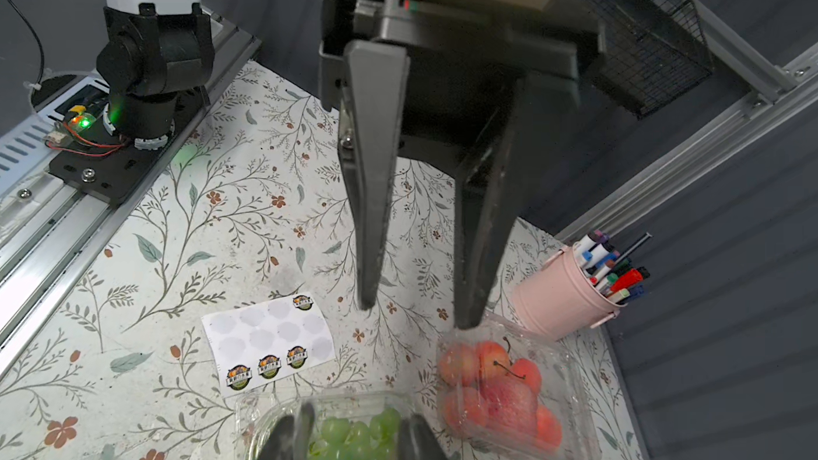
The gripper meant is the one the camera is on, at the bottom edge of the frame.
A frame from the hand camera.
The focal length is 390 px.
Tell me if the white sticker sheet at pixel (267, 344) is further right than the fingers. No
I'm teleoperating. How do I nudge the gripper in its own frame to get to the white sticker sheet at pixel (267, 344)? Left by 0.085 m, then down by 0.176 m, then forward by 0.214 m
